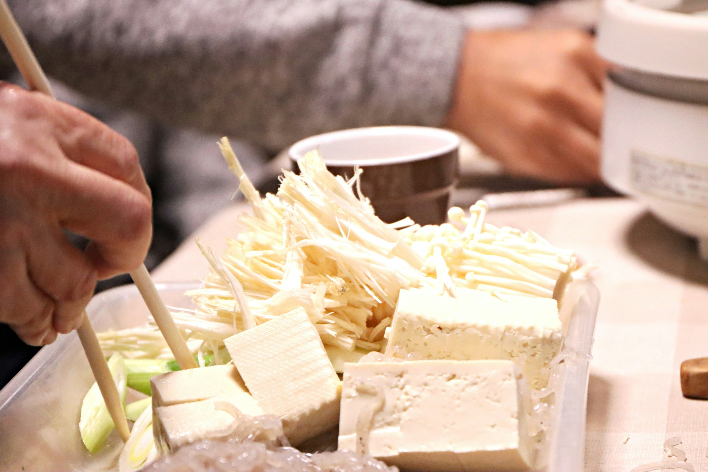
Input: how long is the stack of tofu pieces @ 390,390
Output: In real life, the stack of tofu pieces @ 390,390 is about 12.6 cm long.
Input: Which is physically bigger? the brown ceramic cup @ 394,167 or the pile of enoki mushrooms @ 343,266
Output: If the brown ceramic cup @ 394,167 and the pile of enoki mushrooms @ 343,266 were placed side by side, the bigger would be the pile of enoki mushrooms.
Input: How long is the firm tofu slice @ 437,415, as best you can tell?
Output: The span of the firm tofu slice @ 437,415 along its longest direction is 5.7 cm.
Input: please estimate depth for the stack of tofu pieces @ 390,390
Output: The range from the camera to the stack of tofu pieces @ 390,390 is 31.7 cm.
